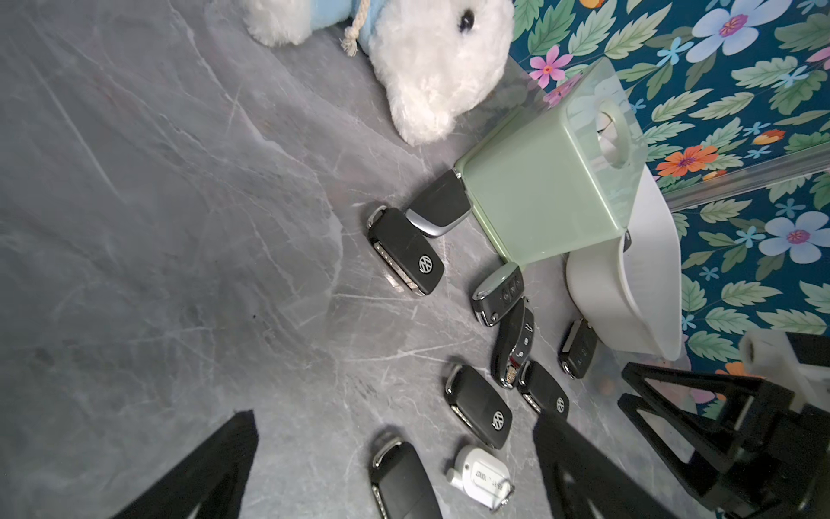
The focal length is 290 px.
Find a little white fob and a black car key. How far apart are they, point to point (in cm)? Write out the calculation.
Little white fob: at (480, 476), depth ≈ 20.7 cm
Black car key: at (474, 398), depth ≈ 21.4 cm
Gap across the image ≈ 4.9 cm
Depth gap = 21.4 - 20.7 = 0.7 cm
Total distance = sqrt(gap across the image^2 + depth gap^2) = sqrt(4.9^2 + 0.7^2) = 4.9 cm
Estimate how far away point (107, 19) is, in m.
0.148
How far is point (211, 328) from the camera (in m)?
0.146
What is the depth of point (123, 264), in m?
0.133
